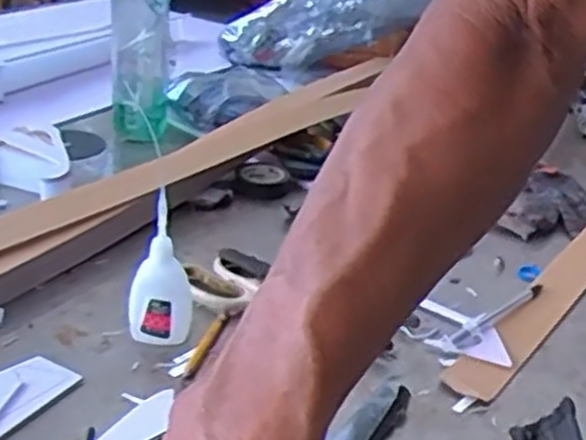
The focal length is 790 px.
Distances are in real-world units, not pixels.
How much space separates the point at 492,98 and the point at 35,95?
835mm

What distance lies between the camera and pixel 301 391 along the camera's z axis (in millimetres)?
252

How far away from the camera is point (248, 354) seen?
10.62 inches

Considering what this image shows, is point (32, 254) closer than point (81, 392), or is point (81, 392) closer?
point (81, 392)

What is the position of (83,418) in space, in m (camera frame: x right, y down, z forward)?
(-0.132, 0.125, 0.497)

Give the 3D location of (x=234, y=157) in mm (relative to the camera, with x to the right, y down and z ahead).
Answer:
(-61, -65, 824)

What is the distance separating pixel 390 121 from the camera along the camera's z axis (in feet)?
1.020

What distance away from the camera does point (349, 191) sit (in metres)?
0.299

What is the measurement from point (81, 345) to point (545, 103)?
1.214ft

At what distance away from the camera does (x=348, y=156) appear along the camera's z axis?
0.309 metres

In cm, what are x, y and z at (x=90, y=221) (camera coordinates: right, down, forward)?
(-17.1, 0.1, 66.7)

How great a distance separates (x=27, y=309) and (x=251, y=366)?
1.267 ft

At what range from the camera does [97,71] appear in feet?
3.670

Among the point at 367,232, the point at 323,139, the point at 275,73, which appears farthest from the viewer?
the point at 275,73

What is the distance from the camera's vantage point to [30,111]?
1024 mm

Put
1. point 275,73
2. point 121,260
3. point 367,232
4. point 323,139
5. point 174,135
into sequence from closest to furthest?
point 367,232 → point 121,260 → point 323,139 → point 174,135 → point 275,73

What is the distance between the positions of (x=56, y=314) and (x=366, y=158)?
14.61 inches

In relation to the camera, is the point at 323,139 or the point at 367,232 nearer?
the point at 367,232

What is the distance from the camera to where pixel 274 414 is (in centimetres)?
25.0

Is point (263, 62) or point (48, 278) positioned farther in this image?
point (263, 62)

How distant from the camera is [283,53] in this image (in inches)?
47.23

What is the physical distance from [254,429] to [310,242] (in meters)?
0.074

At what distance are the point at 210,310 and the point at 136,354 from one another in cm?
7.7
